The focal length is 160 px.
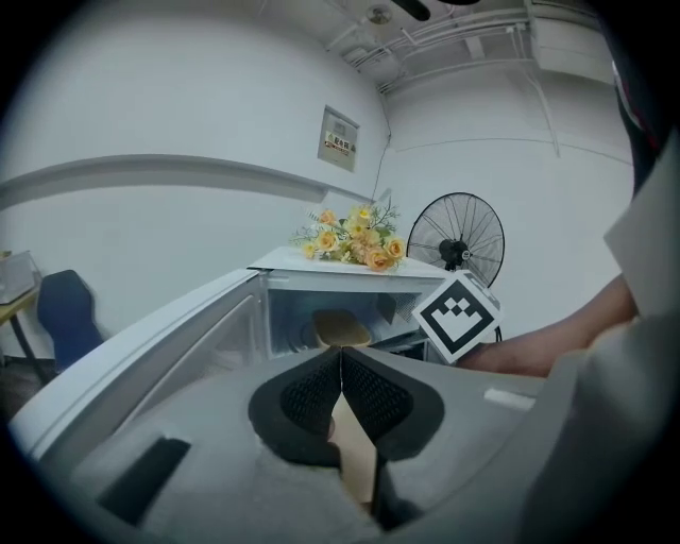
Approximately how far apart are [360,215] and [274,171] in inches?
45.00

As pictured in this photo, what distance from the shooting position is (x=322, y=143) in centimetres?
120.0

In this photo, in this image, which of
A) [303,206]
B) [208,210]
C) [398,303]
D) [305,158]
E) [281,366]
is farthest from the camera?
[303,206]

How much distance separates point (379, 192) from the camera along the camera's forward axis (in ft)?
5.935

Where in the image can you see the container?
(338, 328)

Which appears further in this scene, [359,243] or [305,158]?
[305,158]

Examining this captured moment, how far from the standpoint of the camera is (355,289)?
256 millimetres

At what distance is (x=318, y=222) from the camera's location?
0.972ft

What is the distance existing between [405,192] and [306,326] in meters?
1.781

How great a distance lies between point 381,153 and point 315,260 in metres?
2.070

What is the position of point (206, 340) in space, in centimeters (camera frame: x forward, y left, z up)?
(9.8, 10.5, -5.6)

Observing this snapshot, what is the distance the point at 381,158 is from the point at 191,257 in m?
2.181

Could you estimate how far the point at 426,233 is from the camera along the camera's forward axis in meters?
1.005

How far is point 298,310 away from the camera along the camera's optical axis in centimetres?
49.9

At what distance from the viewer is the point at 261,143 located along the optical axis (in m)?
0.889

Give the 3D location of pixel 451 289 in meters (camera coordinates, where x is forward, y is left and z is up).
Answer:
(0.135, -0.105, -0.019)

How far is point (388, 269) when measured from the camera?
275 mm

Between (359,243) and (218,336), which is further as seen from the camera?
(359,243)
